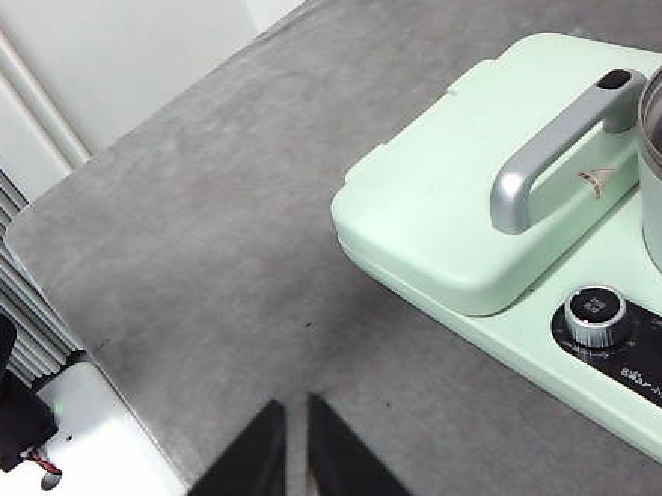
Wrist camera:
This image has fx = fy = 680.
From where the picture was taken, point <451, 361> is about 50 centimeters away.
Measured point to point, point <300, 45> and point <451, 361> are 55 centimeters apart.
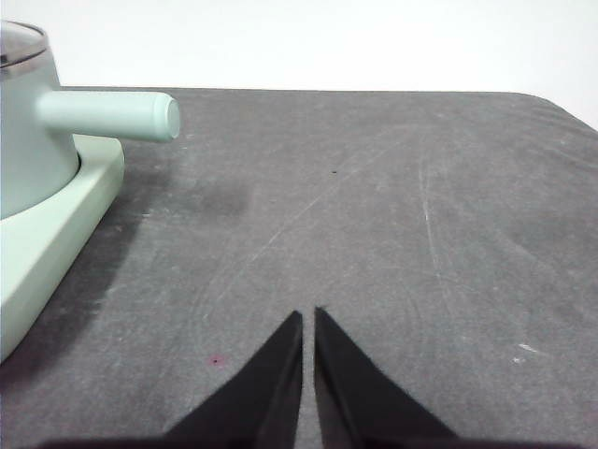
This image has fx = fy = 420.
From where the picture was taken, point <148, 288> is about 30 centimeters away.
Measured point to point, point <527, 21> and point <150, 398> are 72 centimeters apart.
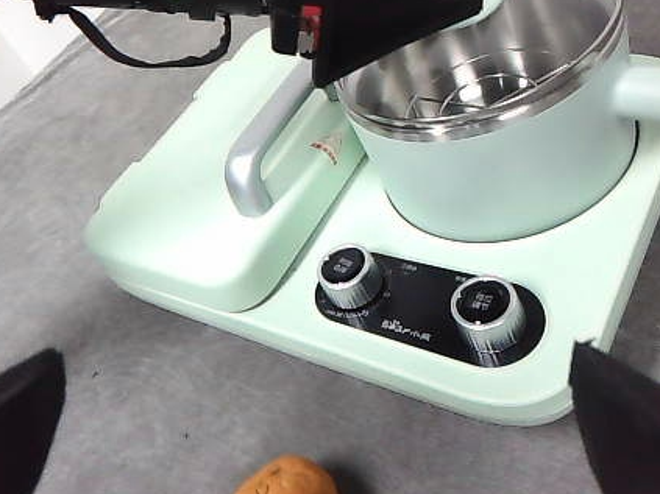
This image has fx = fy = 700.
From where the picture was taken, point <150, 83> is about 80 centimeters away.
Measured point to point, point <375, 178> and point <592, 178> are 14 centimeters apart.
